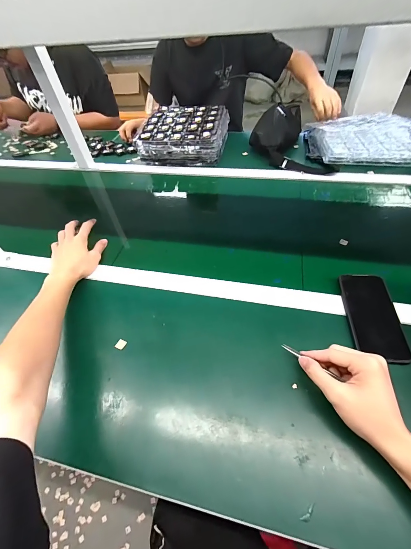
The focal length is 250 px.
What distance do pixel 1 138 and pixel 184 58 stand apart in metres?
0.897

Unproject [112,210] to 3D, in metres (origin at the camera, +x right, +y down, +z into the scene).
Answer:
(-0.375, -0.258, 1.008)

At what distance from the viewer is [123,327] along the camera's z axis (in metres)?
0.454

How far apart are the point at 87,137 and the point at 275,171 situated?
78.4cm

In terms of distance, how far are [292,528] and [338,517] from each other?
0.178 ft

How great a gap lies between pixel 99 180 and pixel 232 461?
3.025 feet

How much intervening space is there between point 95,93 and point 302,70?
85.6 centimetres

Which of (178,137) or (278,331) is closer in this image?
(278,331)

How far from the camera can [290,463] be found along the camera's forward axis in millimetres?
320

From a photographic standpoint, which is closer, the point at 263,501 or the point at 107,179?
the point at 263,501

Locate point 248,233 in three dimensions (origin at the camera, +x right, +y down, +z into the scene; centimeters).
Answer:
(26.4, -24.8, 152.5)

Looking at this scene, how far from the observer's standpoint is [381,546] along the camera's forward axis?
0.883ft

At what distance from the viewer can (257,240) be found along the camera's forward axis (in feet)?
5.044

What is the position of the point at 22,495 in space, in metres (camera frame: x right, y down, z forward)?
(-0.155, 0.188, 0.212)

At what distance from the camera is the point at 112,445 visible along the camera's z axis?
358 mm

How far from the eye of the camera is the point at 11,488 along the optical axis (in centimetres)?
20.3

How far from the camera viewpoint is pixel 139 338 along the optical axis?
451 millimetres

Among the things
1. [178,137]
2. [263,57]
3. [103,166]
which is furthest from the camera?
[263,57]

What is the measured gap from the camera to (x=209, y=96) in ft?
3.805

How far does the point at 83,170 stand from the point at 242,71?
812 mm

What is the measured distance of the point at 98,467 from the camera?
13.24 inches

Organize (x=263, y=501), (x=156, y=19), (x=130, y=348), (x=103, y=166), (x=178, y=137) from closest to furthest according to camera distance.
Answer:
(x=263, y=501), (x=130, y=348), (x=178, y=137), (x=103, y=166), (x=156, y=19)
